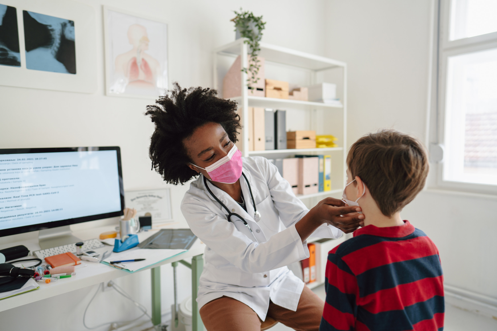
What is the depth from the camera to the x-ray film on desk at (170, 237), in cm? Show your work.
Edges: (145, 240), (195, 239)
Physical span across the view: about 26.6 cm
Span in pixels = sqrt((195 - 145)^2 + (240 - 239)^2) = 50 px
Focal length: about 300 px
Distance = focal length * physical span / span in pixels = 300 * 26.6 / 50 = 159.6 cm
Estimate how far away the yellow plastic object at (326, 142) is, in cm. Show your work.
Edges: (315, 140), (337, 139)
Physical span across the view: about 20.0 cm
Span in pixels = sqrt((337 - 315)^2 + (140 - 139)^2) = 22 px
Distance = focal length * physical span / span in pixels = 300 * 20.0 / 22 = 272.7 cm
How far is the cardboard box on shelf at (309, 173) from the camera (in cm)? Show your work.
Edges: (308, 157), (308, 194)
Physical span across the view: about 31.8 cm
Span in pixels = 194 - 157 = 37 px
Distance = focal length * physical span / span in pixels = 300 * 31.8 / 37 = 257.8 cm
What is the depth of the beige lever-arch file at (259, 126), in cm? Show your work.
Edges: (258, 107), (259, 150)
Physical span across the view: about 32.5 cm
Span in pixels = sqrt((259 - 258)^2 + (150 - 107)^2) = 43 px
Distance = focal length * physical span / span in pixels = 300 * 32.5 / 43 = 226.7 cm
